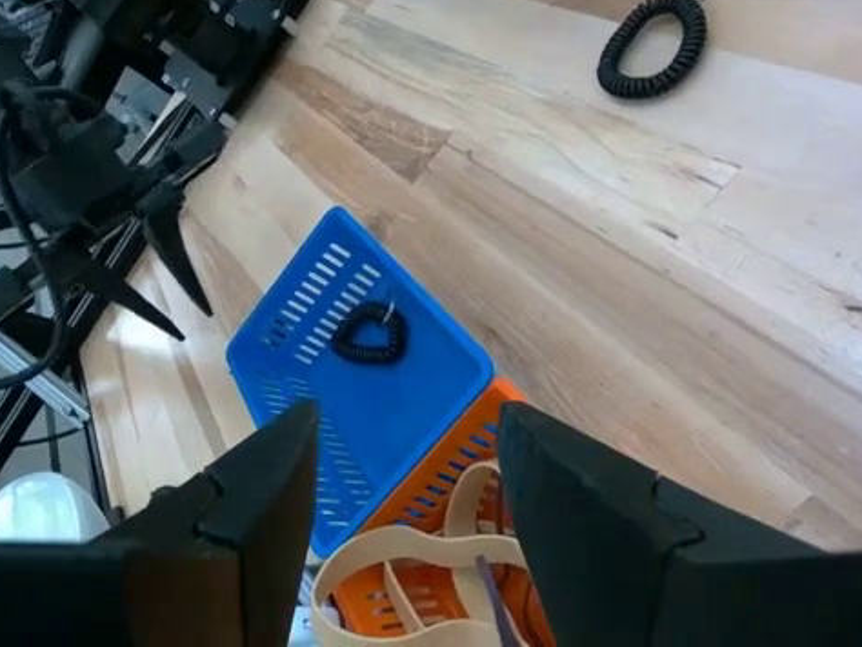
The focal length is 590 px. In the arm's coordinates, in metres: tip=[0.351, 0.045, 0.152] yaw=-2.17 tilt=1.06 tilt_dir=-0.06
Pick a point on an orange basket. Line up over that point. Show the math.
Orange basket: pixel (468, 446)
Spot straight below the gripper: (688, 528)
Gap right in the picture ≈ -0.061 m
Gap up in the picture ≈ 0.033 m
Picture right, in the arm's axes = (cos(yaw), sin(yaw)) = (cos(-2.17), sin(-2.17)) = (-0.564, -0.826)
Picture up, in the arm's axes = (-sin(yaw), cos(yaw)) = (0.826, -0.564)
Move = gap right × picture right + gap up × picture up = -0.061 × (-0.564, -0.826) + 0.033 × (0.826, -0.564) = (0.062, 0.032) m
Target = tip + move = (0.351, 0.045) + (0.062, 0.032) = (0.413, 0.077) m
Distance to move = √(0.062² + 0.032²) = 0.070 m
Lined up before moving (within 0.02 m)? 0.070 ≥ 0.02, so no
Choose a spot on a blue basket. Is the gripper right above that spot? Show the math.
Blue basket: pixel (391, 404)
Spot straight below the gripper: (688, 528)
Gap right in the picture ≈ -0.133 m
Gap up in the picture ≈ 0.079 m
Picture right, in the arm's axes = (cos(yaw), sin(yaw)) = (cos(-2.17), sin(-2.17)) = (-0.564, -0.826)
Picture up, in the arm's axes = (-sin(yaw), cos(yaw)) = (0.826, -0.564)
Move = gap right × picture right + gap up × picture up = -0.133 × (-0.564, -0.826) + 0.079 × (0.826, -0.564) = (0.140, 0.065) m
Target = tip + move = (0.351, 0.045) + (0.140, 0.065) = (0.491, 0.110) m
Distance to move = √(0.140² + 0.065²) = 0.154 m
Lined up (within 0.02 m)? 0.154 ≥ 0.02, so no
